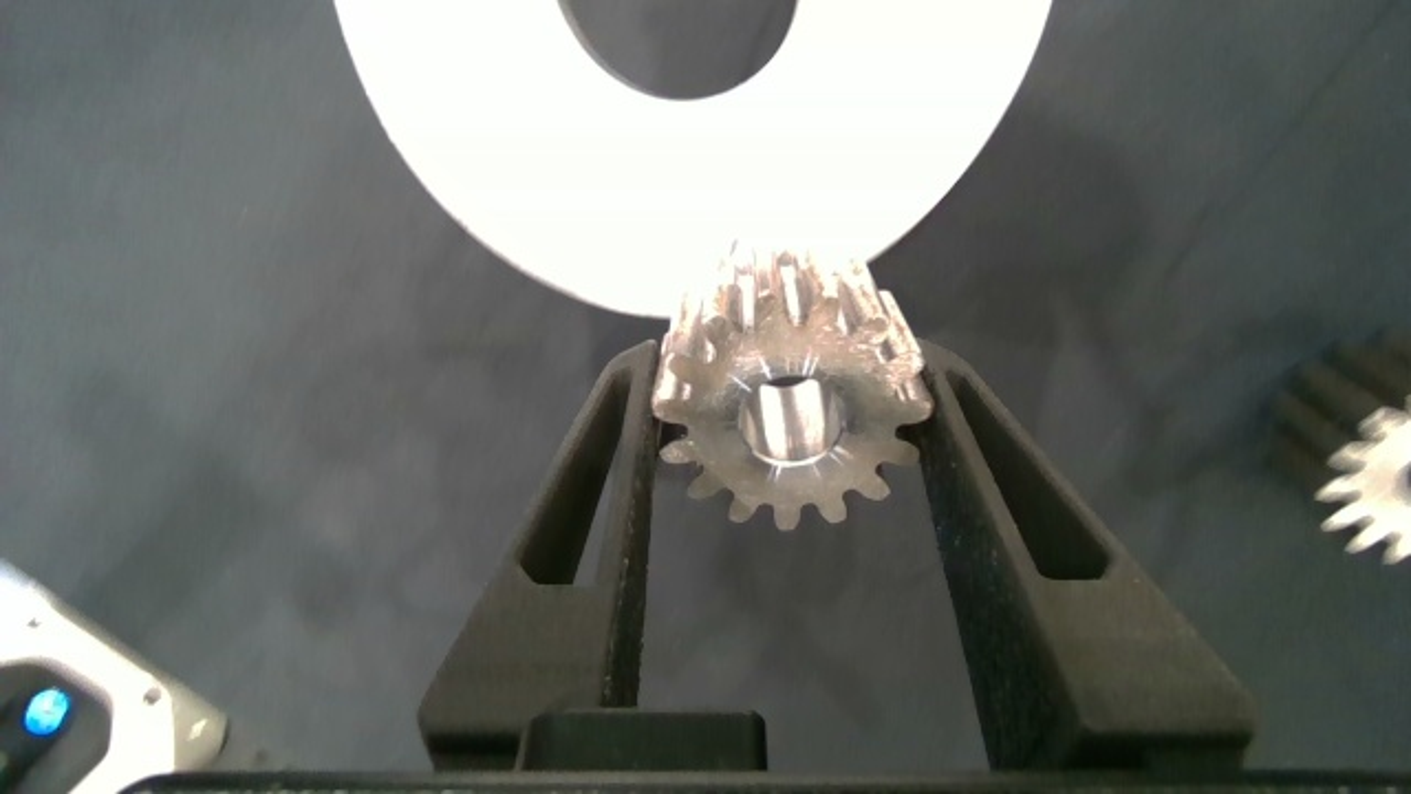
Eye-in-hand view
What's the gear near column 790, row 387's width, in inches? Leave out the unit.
1.6
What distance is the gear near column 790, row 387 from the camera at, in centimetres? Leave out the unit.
11.0
